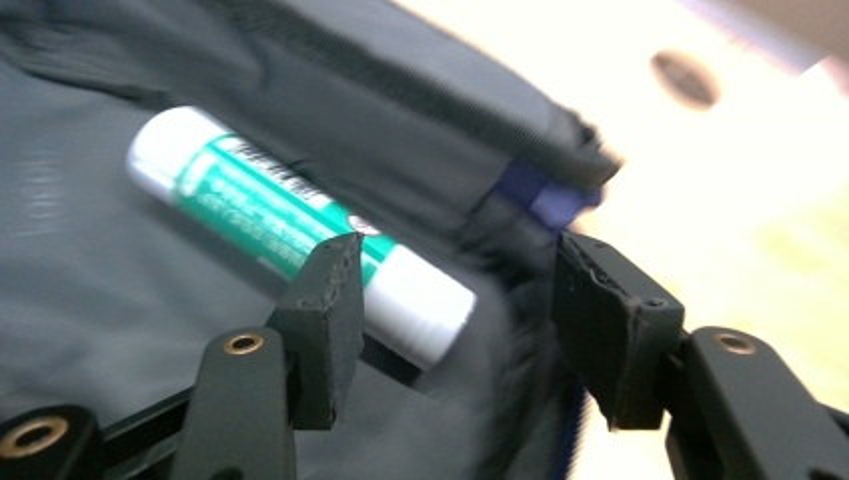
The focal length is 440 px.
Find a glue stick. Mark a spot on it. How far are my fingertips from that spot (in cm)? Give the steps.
Where the fingertips would meet: pixel (457, 272), depth: about 11.2 cm
Glue stick: pixel (195, 165), depth: about 11.2 cm
Ahead = object depth - fingertip depth = 11.2 - 11.2 = 0.0 cm
Right of the fingertips: about -6.8 cm
Down from the fingertips: about -2.8 cm
Distance = sqrt(ahead^2 + right^2 + down^2) = sqrt(0.0^2 + (-6.8)^2 + (-2.8)^2) = 7.4 cm
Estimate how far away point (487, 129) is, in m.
0.121
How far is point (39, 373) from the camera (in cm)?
10.4
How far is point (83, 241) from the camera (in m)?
0.117
